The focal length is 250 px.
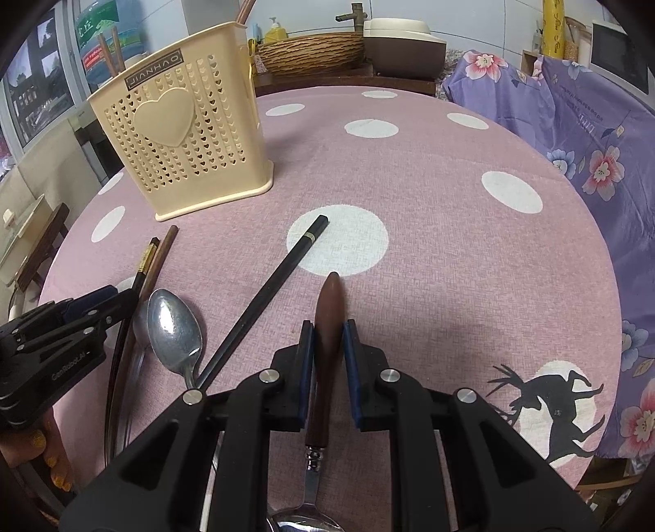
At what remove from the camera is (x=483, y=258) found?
150 millimetres

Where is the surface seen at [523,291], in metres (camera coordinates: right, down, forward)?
(0.130, 0.018, 0.130)

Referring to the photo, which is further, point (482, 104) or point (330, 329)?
point (482, 104)

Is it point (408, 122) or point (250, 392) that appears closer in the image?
point (250, 392)

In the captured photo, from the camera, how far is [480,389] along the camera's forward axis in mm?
100

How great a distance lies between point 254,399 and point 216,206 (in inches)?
7.85

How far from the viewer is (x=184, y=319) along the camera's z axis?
130 millimetres

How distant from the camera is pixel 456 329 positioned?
0.124 m

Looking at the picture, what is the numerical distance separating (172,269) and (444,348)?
19.9 centimetres

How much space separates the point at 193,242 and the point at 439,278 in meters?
0.190

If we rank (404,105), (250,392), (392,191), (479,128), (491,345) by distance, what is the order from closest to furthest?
(250,392) → (491,345) → (392,191) → (479,128) → (404,105)

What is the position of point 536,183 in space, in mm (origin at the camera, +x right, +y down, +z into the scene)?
(234, -90, 200)

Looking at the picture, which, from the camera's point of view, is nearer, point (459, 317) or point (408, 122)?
point (459, 317)

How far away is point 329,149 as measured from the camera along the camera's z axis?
0.260 m

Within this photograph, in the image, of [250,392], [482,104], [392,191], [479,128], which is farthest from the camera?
[482,104]

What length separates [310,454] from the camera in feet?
0.299

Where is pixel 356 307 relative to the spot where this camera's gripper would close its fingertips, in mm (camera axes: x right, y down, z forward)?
(15, -12, 11)

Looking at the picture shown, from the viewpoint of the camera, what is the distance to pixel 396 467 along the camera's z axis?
4.3 centimetres

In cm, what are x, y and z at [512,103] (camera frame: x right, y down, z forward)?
(49.5, -43.2, 43.3)

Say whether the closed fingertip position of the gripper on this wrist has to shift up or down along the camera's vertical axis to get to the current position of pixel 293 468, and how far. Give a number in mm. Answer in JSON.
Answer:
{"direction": "down", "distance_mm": 60}

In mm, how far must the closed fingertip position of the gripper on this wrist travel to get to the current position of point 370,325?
22

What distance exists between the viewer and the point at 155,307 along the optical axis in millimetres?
127

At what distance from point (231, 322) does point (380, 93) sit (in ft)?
1.602

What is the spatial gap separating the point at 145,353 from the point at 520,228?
0.300 metres

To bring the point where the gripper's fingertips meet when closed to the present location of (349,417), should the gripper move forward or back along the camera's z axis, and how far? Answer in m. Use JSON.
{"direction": "back", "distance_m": 0.026}

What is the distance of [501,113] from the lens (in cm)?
46.2

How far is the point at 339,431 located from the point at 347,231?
12.8cm
